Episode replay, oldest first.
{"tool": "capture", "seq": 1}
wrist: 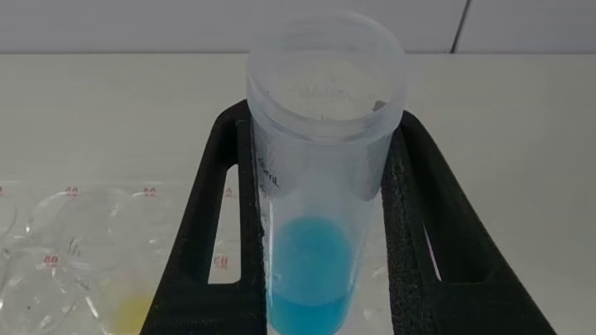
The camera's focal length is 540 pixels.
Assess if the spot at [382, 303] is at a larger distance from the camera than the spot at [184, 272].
yes

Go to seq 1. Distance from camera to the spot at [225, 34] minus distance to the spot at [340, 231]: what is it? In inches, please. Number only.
11.2

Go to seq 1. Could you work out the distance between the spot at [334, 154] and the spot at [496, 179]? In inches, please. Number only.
11.4

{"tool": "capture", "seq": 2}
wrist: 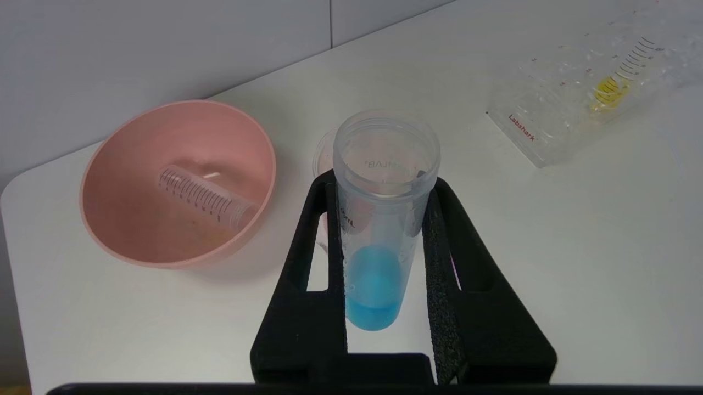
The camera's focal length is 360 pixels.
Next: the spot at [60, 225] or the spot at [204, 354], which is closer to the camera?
spot at [204, 354]

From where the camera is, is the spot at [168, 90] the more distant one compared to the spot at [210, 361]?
yes

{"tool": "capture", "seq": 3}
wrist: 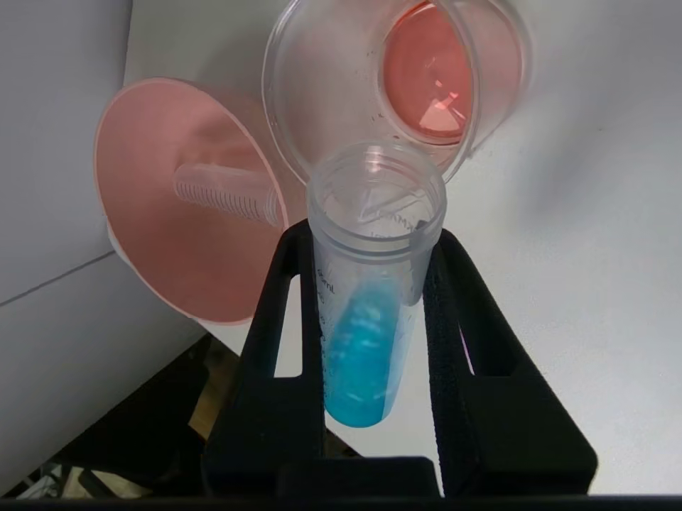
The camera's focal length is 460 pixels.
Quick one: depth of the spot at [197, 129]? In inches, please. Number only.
12.0

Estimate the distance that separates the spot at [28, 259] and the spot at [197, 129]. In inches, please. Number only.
7.8

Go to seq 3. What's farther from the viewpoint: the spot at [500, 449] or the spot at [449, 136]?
spot at [449, 136]

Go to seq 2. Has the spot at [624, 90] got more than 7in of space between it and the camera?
yes

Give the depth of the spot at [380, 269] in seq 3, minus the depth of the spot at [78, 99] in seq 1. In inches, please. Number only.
-11.2

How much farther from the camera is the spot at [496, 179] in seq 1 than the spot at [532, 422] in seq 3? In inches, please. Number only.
11.6

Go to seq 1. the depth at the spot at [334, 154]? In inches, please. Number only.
4.2

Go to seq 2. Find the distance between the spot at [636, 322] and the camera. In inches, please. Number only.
12.2

